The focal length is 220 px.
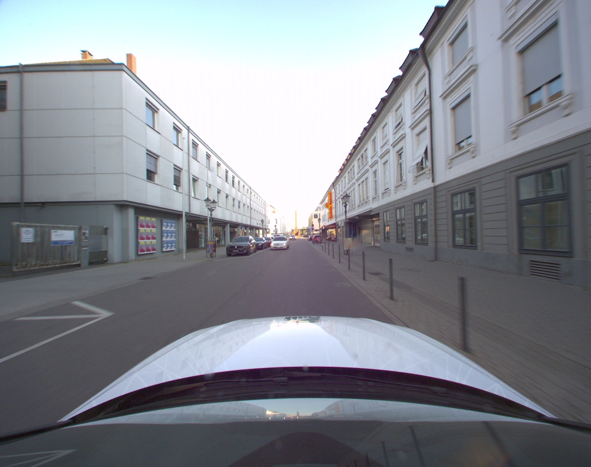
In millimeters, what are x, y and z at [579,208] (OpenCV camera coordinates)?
(6993, -571, 5534)

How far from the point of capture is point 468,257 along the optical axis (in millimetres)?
9197

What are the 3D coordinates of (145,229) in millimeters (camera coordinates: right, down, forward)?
(-10826, -185, 15498)

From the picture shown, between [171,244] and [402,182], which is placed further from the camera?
[171,244]

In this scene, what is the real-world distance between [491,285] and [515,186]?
355cm

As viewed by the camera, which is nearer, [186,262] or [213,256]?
[186,262]

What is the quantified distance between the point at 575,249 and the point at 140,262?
18903 mm

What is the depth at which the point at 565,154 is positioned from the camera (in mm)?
5794

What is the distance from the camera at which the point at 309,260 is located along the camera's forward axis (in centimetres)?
1290

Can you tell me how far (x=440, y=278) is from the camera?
7.12 metres

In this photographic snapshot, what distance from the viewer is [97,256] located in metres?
12.5

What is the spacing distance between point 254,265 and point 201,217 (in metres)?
15.0

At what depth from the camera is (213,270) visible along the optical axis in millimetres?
10233

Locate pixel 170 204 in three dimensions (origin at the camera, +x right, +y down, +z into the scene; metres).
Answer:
(-10.20, -2.12, 17.42)

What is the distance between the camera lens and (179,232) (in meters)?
20.0

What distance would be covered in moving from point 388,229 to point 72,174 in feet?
70.9

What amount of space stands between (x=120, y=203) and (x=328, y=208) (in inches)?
1796

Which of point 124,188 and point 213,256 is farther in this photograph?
point 213,256

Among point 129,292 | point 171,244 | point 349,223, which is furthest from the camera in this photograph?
point 349,223

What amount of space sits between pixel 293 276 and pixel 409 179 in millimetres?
10485

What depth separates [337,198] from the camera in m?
41.0

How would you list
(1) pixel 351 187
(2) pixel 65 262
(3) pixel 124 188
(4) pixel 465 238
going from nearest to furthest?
(4) pixel 465 238
(2) pixel 65 262
(3) pixel 124 188
(1) pixel 351 187

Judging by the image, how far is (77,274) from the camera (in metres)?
9.48
